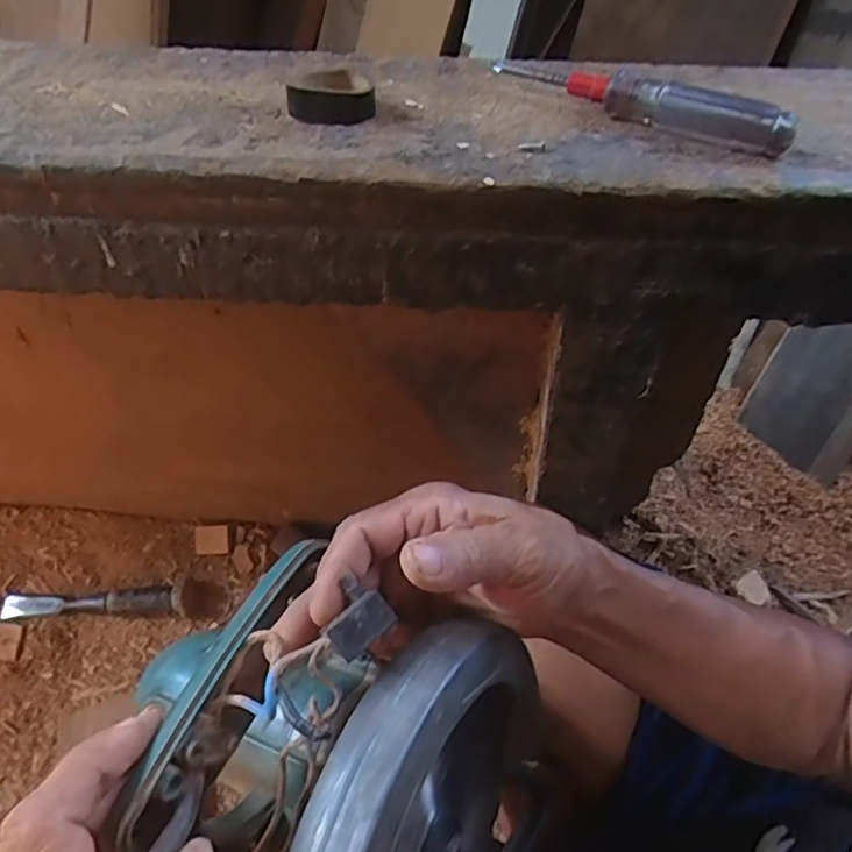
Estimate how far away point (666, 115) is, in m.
0.374
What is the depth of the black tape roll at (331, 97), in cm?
38.6
